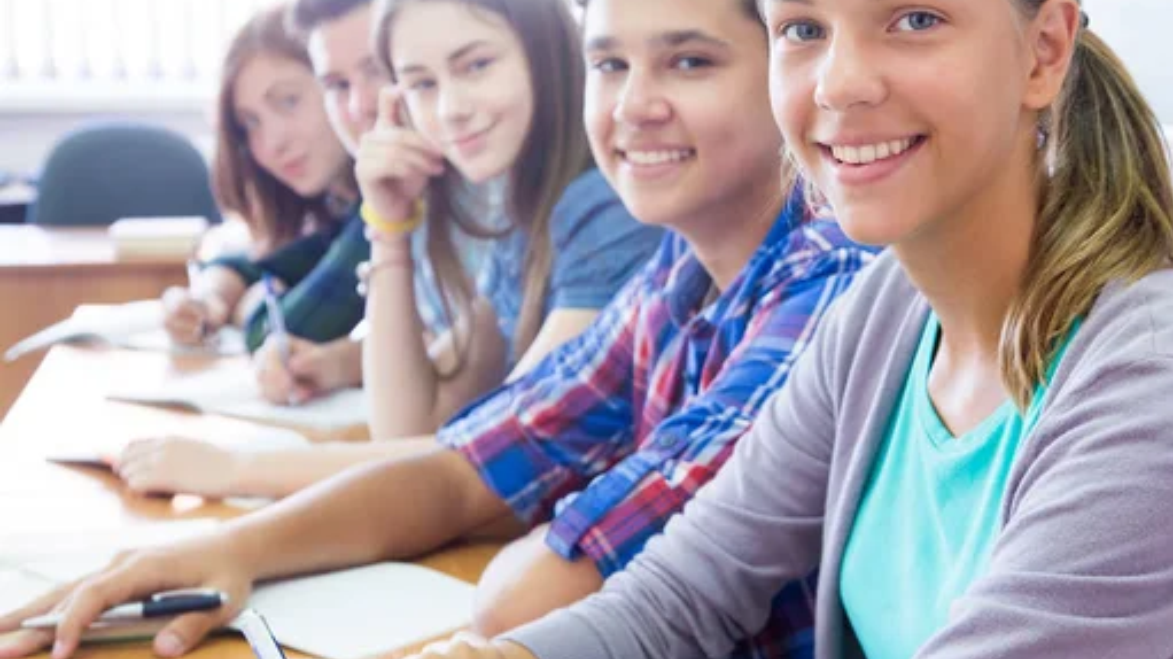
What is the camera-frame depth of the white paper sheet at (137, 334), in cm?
243.1
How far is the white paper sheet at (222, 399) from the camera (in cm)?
203.9
